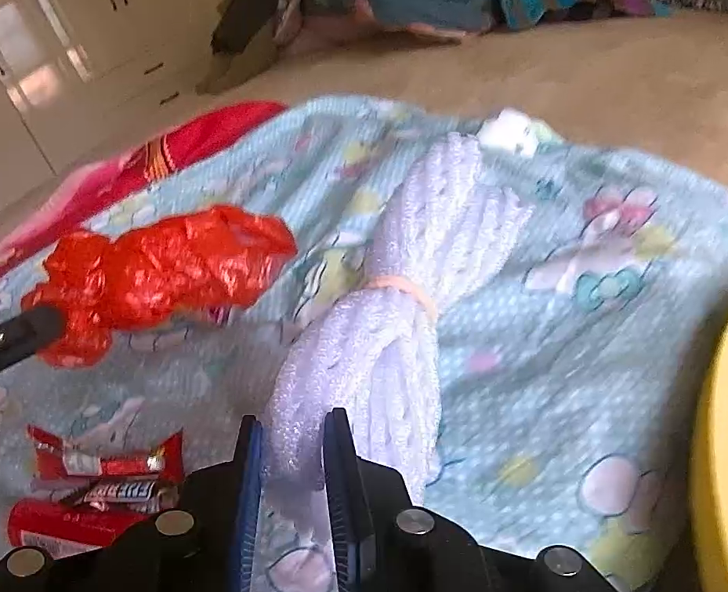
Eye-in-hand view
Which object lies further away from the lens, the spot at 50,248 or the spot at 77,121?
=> the spot at 77,121
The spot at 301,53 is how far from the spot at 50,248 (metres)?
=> 1.23m
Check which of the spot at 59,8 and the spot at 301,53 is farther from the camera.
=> the spot at 59,8
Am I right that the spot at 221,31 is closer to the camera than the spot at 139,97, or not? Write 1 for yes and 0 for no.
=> 1
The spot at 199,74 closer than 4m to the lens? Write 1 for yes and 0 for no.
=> 1
